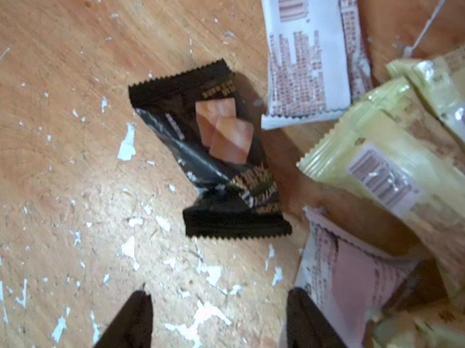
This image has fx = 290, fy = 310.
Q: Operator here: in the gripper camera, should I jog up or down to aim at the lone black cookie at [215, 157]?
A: up
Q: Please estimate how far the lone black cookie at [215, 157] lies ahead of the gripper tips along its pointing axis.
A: 4.0 cm
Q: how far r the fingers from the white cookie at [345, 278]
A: 5.4 cm
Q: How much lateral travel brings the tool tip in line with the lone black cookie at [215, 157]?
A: 0.2 cm left
